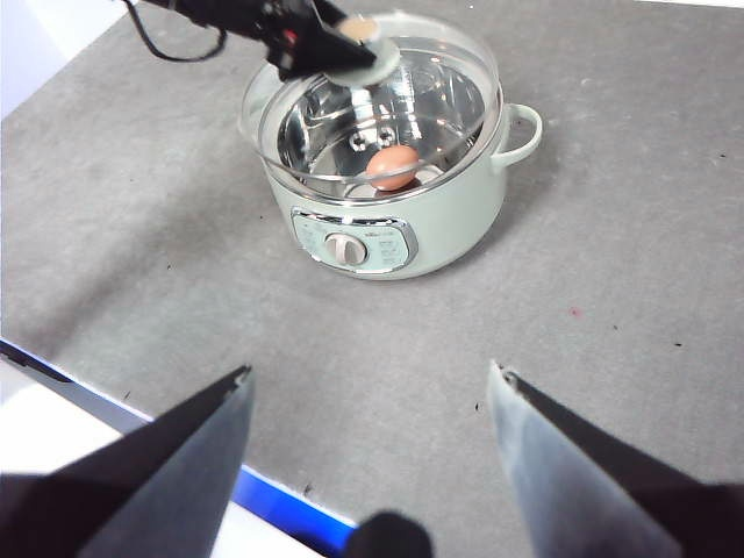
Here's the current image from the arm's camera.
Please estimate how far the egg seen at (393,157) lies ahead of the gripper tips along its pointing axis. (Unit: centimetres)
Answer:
43.1 centimetres in the pointing direction.
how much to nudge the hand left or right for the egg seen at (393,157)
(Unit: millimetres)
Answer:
Around 14 millimetres right.
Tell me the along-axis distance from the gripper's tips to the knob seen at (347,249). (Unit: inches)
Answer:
13.2 inches in the pointing direction.
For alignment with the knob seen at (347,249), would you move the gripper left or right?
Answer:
It's left for the knob seen at (347,249).
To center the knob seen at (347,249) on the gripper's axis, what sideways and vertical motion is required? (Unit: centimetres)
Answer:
Move the gripper 3.0 centimetres left and 7.5 centimetres down.
